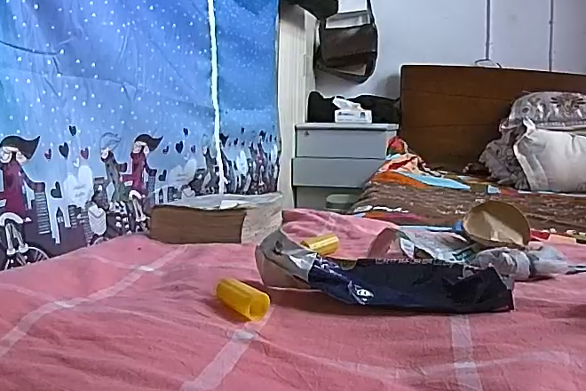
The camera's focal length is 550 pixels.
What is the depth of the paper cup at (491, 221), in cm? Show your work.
True size ≈ 5.3 cm
Edge pixels: (462, 219), (529, 225)
Apparent size = √((529 - 462)² + (225 - 219)²) = 67 px
Distance = focal length · true size / apparent size = 550 · 5.3 / 67 = 43.5 cm
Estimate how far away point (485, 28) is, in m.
2.58
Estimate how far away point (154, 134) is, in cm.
107.7
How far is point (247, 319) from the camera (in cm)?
27.9
